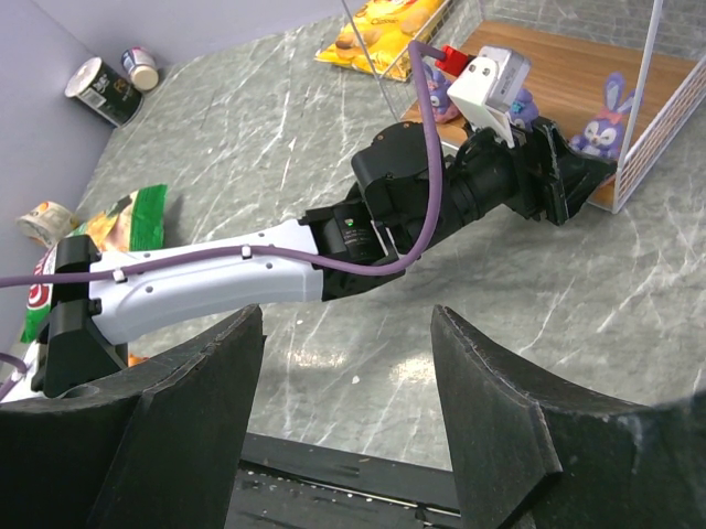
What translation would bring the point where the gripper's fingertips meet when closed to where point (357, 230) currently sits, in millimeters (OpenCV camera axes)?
(2, -46, 231)

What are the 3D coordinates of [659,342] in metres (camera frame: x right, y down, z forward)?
(0.257, 0.069, 0.371)

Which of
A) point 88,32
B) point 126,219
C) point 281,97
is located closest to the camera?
point 126,219

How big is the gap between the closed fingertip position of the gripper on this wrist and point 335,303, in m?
0.373

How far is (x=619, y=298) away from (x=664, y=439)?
417 millimetres

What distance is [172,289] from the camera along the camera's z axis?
336 mm

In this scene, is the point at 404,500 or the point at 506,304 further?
the point at 506,304

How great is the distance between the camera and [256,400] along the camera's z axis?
0.510 m

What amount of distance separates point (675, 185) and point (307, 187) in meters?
0.436

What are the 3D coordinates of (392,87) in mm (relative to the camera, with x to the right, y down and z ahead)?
(45, -258, 634)

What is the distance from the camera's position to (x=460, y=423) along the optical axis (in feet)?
0.338

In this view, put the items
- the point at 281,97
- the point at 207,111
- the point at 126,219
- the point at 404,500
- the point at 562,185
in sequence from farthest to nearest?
the point at 207,111
the point at 281,97
the point at 126,219
the point at 404,500
the point at 562,185

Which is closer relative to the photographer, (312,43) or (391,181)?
(391,181)

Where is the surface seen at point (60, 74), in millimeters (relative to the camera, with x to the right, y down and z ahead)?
(-617, -386, 876)

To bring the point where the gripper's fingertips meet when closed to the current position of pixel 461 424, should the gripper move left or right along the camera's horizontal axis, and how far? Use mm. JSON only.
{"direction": "right", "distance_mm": 29}

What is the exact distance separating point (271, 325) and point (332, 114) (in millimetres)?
337

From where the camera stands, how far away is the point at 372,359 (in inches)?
18.56

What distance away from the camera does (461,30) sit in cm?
62.6

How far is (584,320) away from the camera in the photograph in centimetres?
40.2

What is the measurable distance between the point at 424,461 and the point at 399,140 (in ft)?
0.963

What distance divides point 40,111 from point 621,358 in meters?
1.046

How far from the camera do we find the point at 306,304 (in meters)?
0.537

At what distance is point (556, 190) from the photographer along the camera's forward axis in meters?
0.363

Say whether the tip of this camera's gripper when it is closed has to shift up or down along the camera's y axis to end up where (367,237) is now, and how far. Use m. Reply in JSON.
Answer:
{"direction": "up", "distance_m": 0.041}

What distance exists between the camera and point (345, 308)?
1.682 feet

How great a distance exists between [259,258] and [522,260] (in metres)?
0.267

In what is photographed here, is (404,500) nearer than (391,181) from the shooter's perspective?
No
